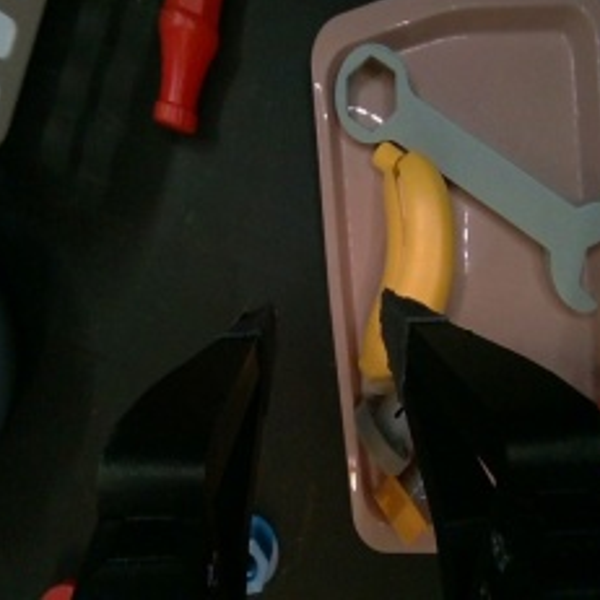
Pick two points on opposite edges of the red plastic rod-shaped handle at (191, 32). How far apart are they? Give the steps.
Real size ~ 2.7 cm
Edges: (160, 27), (216, 36)
Size in pixels = sqrt((216 - 160)**2 + (36 - 27)**2) = 57 px
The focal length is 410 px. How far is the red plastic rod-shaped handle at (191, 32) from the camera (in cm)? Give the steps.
Depth = focal length * real size / size in pixels = 410 * 2.7 / 57 = 19.4 cm
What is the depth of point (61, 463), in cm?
24.1
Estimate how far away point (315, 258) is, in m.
0.224
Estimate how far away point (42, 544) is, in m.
0.243
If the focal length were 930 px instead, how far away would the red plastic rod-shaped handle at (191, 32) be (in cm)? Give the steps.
Depth = focal length * real size / size in pixels = 930 * 2.7 / 57 = 44.1 cm
